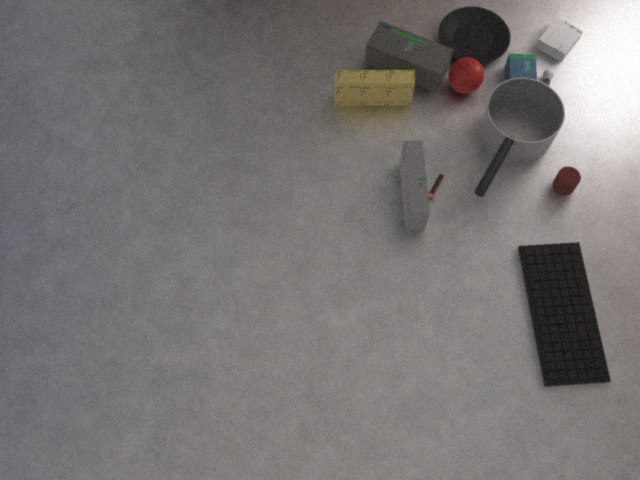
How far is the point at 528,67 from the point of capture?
173.2cm

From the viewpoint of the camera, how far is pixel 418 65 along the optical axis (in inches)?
67.35

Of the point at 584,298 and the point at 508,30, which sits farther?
the point at 508,30

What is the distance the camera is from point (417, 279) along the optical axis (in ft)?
5.157

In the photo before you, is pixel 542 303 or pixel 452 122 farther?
pixel 452 122

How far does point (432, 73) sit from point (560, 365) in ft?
2.317

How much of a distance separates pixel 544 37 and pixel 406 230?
0.614 meters

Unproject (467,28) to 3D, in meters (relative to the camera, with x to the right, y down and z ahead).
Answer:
(0.363, -0.521, 1.839)

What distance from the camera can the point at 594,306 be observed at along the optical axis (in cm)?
154.8

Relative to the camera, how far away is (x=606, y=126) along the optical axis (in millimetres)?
1728

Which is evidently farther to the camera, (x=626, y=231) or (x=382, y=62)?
(x=382, y=62)

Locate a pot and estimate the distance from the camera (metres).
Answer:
[520, 120], 1.729 metres

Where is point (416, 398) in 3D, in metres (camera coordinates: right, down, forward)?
(0.190, 0.312, 1.469)

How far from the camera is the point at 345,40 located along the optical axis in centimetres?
182.9

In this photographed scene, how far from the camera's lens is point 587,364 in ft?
4.855

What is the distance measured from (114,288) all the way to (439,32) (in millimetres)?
973

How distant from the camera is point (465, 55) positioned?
180.2 centimetres

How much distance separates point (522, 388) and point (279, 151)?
2.406 ft
